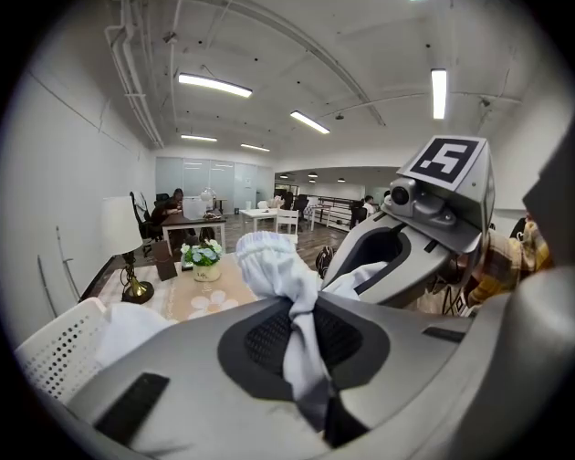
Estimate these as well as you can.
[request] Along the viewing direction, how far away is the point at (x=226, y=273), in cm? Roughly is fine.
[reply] Depth: 62 cm.
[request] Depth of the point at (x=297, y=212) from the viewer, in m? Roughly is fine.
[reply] It's about 2.29 m away.
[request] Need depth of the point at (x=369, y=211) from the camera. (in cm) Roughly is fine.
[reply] 302 cm, roughly.
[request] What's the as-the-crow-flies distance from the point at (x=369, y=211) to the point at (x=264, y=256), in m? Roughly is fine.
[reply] Around 3.57 m, point to point.
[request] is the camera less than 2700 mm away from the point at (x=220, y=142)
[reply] No
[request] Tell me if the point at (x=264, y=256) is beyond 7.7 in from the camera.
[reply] No
